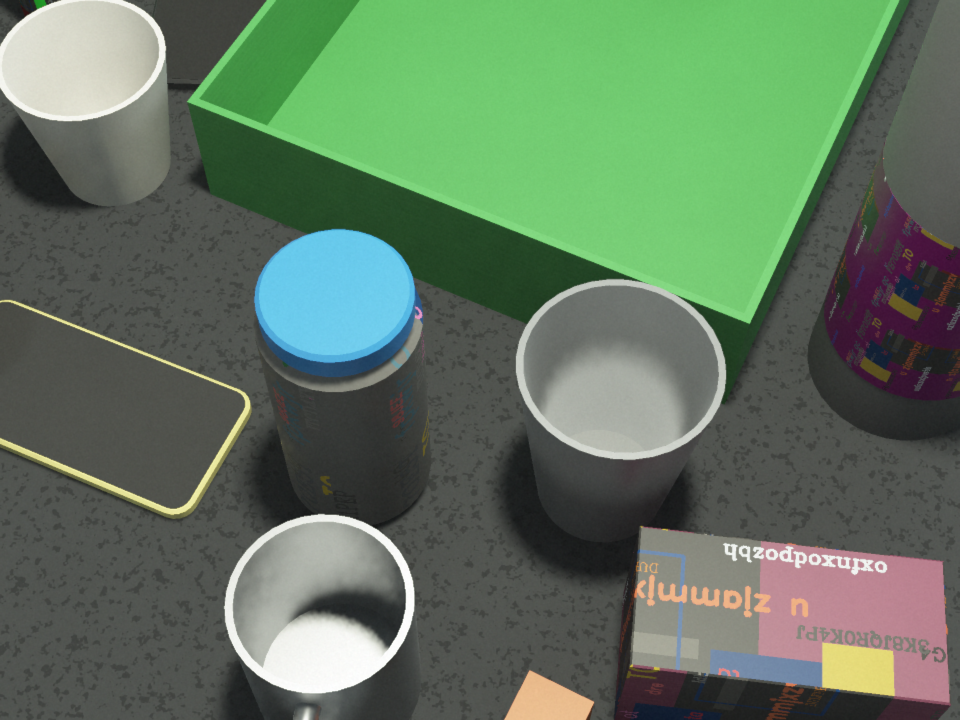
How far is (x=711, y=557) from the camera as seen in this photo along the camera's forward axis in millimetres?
580

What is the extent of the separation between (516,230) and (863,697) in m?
0.26

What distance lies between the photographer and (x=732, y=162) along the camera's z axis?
78.1 cm

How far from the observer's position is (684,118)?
0.80 metres

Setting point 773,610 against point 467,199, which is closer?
point 773,610

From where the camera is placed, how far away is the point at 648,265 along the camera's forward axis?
744 mm

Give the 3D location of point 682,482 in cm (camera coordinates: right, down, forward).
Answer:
(9.8, 5.9, 68.1)

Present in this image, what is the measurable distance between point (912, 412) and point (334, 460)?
10.90 inches

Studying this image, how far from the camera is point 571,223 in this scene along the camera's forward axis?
2.488 ft

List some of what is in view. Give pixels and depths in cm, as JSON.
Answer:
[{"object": "cup", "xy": [615, 399], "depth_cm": 67.1}]

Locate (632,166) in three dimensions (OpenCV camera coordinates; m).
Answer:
(0.084, -0.107, 0.779)

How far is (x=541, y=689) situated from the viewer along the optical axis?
1.957ft

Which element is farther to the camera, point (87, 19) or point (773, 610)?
point (87, 19)

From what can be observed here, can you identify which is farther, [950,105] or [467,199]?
[467,199]

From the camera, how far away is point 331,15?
81.5 centimetres

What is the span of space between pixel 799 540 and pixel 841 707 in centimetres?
11.3

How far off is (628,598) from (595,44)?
361mm

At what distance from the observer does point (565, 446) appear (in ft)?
1.87
